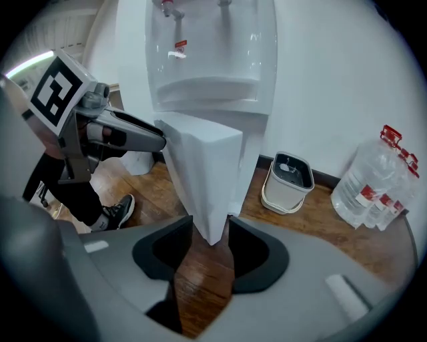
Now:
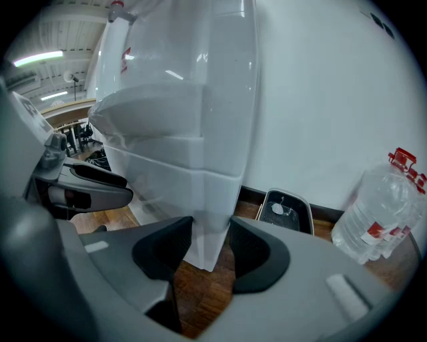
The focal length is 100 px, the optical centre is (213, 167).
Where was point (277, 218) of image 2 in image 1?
[283, 174]
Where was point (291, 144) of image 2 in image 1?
[293, 117]
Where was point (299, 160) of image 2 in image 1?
[300, 130]
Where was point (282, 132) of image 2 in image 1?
[286, 107]
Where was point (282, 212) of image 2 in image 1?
[288, 170]
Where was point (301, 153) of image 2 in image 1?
[302, 125]
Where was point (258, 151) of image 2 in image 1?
[267, 123]
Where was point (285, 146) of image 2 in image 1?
[288, 119]
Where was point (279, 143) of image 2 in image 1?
[284, 116]
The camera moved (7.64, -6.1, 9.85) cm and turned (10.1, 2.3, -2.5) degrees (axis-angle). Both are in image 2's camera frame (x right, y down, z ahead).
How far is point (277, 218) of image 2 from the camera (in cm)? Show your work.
In image 1: (283, 174)
Lens distortion: too large to triangulate
Estimated depth ≈ 28.2 cm
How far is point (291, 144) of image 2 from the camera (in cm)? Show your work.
In image 1: (293, 117)
Lens distortion: too large to triangulate
Estimated depth ≈ 31.1 cm
